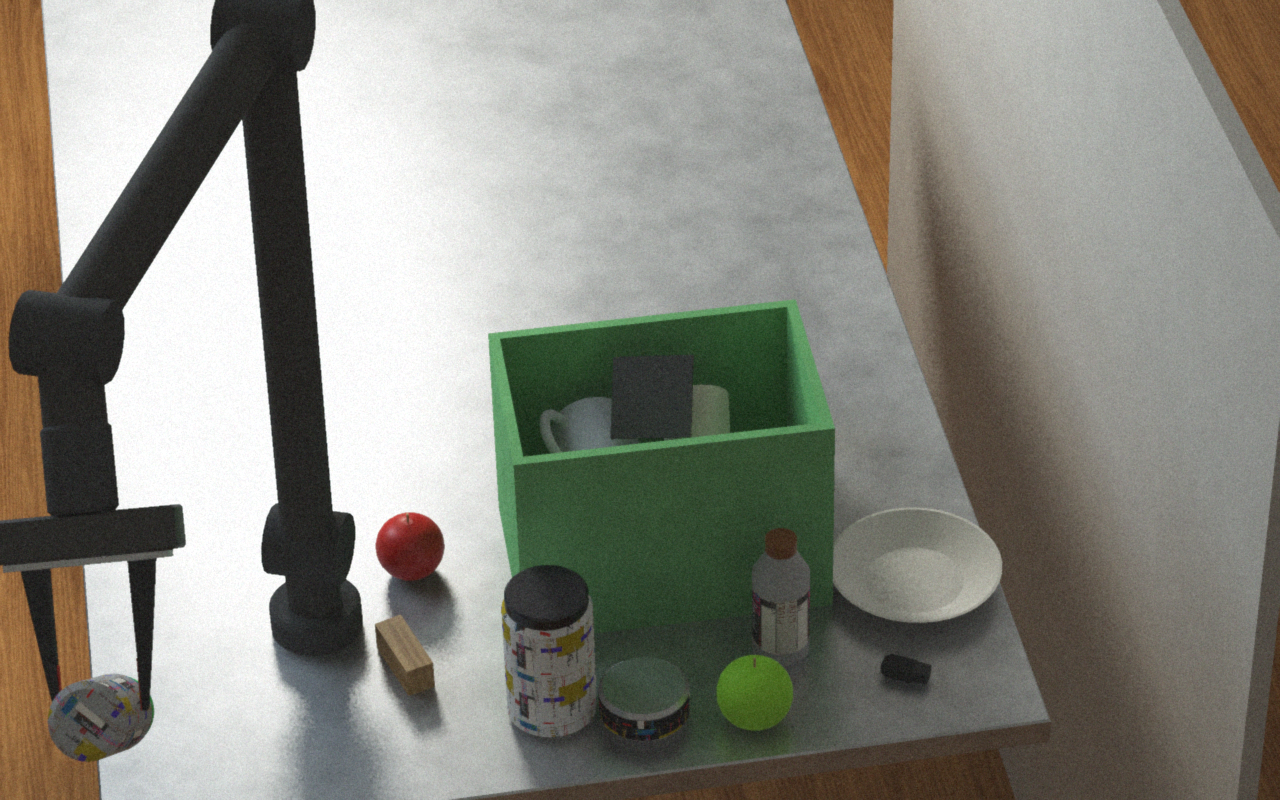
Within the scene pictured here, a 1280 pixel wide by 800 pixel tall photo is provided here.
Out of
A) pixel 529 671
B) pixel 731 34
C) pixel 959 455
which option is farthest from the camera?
pixel 959 455

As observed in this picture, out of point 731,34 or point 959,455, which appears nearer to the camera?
point 731,34

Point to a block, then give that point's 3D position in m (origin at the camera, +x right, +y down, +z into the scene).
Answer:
(404,655), at (-0.221, 0.240, 3.445)

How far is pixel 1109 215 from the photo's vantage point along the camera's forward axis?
370.9 centimetres

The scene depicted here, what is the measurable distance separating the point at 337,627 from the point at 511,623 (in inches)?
8.93

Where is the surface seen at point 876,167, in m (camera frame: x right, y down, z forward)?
(0.360, -0.354, 5.578)

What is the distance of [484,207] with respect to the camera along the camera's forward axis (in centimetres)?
405.3

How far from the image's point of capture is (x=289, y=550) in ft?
11.240

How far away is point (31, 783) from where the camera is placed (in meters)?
4.587

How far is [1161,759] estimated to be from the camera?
377.0 centimetres

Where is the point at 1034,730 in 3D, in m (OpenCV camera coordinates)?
(0.366, 0.307, 3.406)

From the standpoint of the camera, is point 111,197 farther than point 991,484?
No

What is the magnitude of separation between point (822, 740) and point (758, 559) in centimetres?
18.0

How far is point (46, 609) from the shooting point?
114.70 inches

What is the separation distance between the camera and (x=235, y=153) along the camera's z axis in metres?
4.145

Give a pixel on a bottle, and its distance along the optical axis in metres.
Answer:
(781, 600), 3.414 metres

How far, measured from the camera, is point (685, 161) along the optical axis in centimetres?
411.3

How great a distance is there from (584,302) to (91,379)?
1085 mm

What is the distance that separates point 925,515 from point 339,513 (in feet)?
1.915
